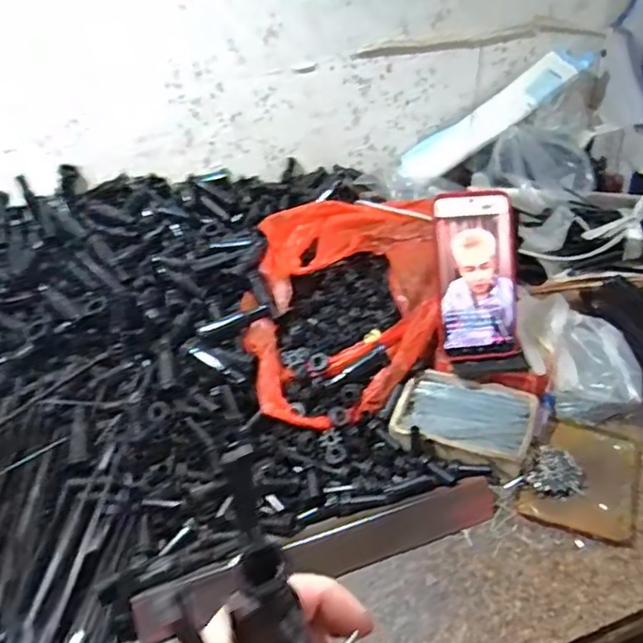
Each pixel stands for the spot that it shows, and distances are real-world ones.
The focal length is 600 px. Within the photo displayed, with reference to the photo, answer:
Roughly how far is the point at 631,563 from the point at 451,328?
262 millimetres

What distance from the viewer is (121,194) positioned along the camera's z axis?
2.658 ft

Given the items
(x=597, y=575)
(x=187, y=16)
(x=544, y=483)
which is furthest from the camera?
(x=187, y=16)

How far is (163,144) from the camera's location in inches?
32.36

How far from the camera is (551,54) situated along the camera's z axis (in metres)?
0.85

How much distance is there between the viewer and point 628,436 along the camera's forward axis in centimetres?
56.1

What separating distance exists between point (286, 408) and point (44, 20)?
1.649 ft

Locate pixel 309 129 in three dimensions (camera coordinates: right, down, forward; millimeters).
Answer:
(-9, -275, 873)

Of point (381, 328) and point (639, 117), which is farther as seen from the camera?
point (639, 117)

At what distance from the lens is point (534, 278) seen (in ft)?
2.44

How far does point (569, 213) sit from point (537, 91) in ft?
0.79

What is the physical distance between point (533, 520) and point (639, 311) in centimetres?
30.2

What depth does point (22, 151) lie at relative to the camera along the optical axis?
79.1 centimetres

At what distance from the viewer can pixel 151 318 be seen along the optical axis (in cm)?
67.0

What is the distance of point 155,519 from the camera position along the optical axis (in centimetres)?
54.3

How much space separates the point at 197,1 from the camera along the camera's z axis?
73.5 cm

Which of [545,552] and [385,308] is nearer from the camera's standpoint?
[545,552]

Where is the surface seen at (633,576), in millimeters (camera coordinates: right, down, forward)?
(256, 210, 461)

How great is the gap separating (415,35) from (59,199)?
51.3cm

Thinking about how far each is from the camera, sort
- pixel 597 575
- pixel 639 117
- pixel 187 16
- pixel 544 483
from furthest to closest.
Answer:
pixel 639 117 → pixel 187 16 → pixel 544 483 → pixel 597 575

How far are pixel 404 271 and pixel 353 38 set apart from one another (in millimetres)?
366

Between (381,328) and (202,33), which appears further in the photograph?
(202,33)

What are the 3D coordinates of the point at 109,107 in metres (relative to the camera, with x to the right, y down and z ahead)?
(-0.243, -0.259, 0.780)
